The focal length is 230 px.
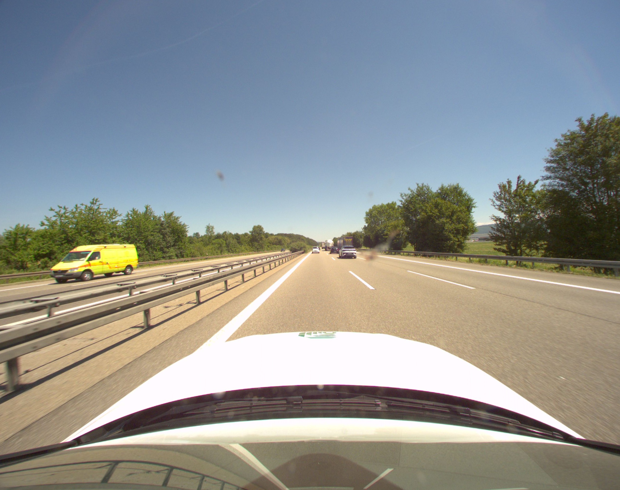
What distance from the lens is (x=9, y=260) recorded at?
65.6 feet

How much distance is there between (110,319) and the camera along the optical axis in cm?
344

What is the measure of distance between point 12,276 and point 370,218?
6472cm

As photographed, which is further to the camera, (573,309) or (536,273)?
(536,273)

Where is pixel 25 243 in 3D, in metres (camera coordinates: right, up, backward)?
(-28.08, 0.01, -22.53)

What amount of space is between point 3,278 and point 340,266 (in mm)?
24027

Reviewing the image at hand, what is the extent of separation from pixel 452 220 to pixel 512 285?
26.0 meters

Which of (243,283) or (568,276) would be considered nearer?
(243,283)

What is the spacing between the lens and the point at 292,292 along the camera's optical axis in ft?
25.2

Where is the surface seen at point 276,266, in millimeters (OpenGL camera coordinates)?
(-2951, -1800, -18181)

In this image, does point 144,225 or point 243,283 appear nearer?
point 243,283

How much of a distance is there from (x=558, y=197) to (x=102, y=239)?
45.8 m

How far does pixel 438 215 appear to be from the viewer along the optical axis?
32.7m

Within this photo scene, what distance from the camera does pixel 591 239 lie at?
14498 millimetres

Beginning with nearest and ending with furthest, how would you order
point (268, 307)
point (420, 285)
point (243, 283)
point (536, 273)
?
point (268, 307)
point (420, 285)
point (243, 283)
point (536, 273)

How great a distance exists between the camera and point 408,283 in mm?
9241

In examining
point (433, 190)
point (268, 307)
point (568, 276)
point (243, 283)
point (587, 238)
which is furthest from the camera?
point (433, 190)

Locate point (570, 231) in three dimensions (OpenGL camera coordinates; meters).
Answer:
(17.06, 0.84, -15.47)

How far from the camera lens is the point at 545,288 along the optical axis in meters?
7.88

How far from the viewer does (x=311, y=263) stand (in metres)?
21.5

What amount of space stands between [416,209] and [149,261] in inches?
1467

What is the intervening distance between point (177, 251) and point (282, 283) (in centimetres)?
3937

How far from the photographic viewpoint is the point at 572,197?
1546cm
